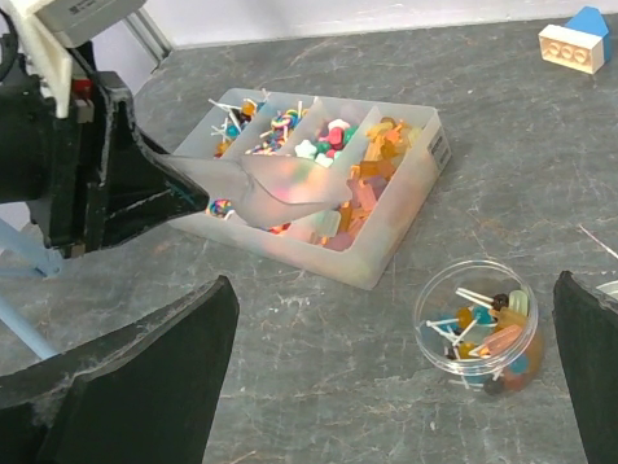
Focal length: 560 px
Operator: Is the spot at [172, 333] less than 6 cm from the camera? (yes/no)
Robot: No.
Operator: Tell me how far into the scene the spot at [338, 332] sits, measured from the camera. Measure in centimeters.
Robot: 46.8
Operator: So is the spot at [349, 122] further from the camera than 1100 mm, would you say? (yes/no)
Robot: No.
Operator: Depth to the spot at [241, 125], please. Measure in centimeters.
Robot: 66.2
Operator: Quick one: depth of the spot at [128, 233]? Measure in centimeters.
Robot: 34.4
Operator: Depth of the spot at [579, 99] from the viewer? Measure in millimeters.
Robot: 504
